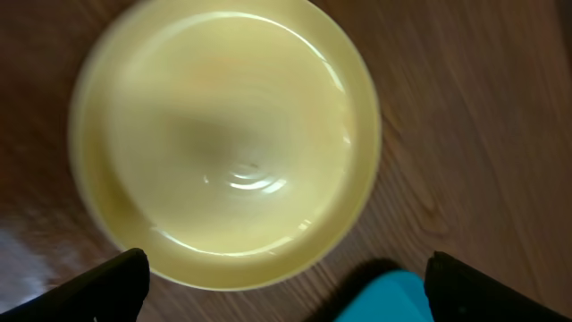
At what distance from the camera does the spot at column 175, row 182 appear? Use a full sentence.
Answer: In this image, the depth of the spot at column 175, row 182 is roughly 18.8cm.
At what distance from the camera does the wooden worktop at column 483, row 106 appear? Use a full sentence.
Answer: In this image, the depth of the wooden worktop at column 483, row 106 is roughly 29.8cm.
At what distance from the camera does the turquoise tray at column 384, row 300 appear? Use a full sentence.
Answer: In this image, the depth of the turquoise tray at column 384, row 300 is roughly 26.9cm.
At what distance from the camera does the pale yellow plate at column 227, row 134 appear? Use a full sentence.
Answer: In this image, the depth of the pale yellow plate at column 227, row 134 is roughly 19.6cm.
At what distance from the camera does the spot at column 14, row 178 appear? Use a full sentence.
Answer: In this image, the depth of the spot at column 14, row 178 is roughly 15.6cm.
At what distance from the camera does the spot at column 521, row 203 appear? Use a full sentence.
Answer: In this image, the depth of the spot at column 521, row 203 is roughly 34.2cm.
